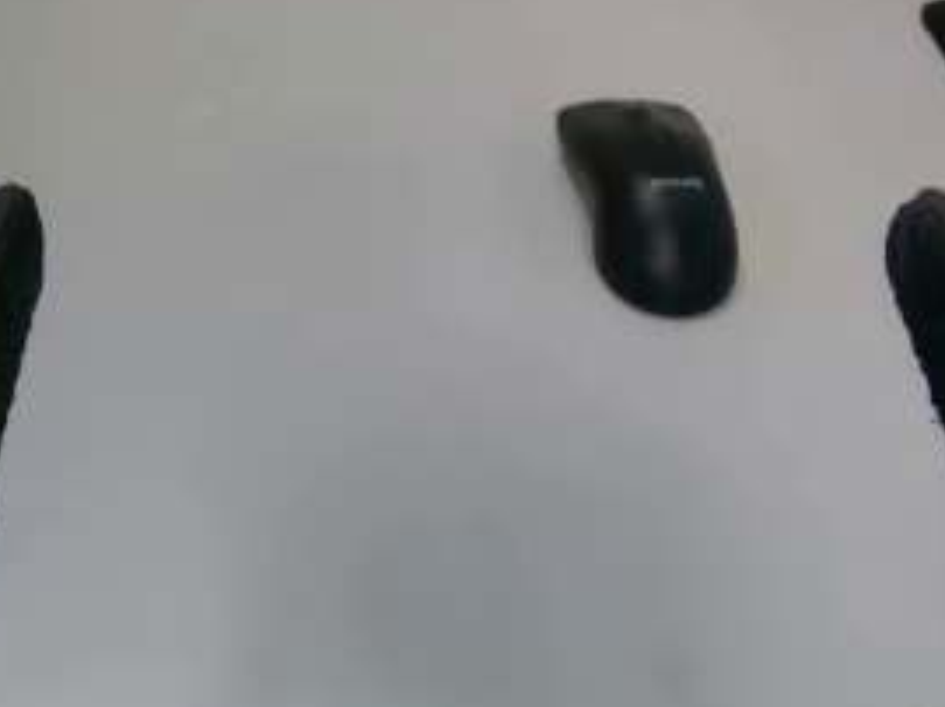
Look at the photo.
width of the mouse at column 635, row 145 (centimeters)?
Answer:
Width-wise, the mouse at column 635, row 145 comes in at 5.0 cm.
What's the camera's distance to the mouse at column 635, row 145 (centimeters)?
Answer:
The mouse at column 635, row 145 has a depth from the camera of 43.8 cm.
